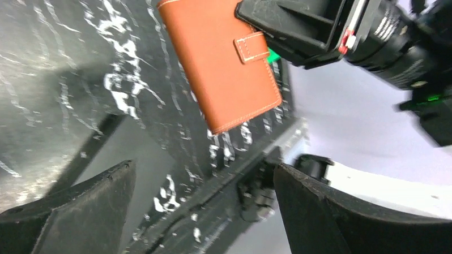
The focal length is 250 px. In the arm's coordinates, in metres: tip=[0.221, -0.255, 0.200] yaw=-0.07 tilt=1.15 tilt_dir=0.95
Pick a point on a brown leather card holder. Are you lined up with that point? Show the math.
Brown leather card holder: pixel (219, 45)
Going straight down, the gripper lands at: (78, 155)
Gap right in the picture ~ 0.033 m
Gap up in the picture ~ 0.089 m
Picture right, in the arm's axes = (cos(yaw), sin(yaw)) = (cos(-0.07), sin(-0.07)) = (0.998, -0.070)
Picture up, in the arm's axes = (-sin(yaw), cos(yaw)) = (0.070, 0.998)
Move = gap right * picture right + gap up * picture up = 0.033 * (0.998, -0.070) + 0.089 * (0.070, 0.998) = (0.039, 0.087) m
Goal = tip + move = (0.221, -0.255) + (0.039, 0.087) = (0.260, -0.168) m
Length of the move = sqrt(0.039**2 + 0.087**2) = 0.095 m
Lined up (within 0.02 m)? 0.095 >= 0.02, so no
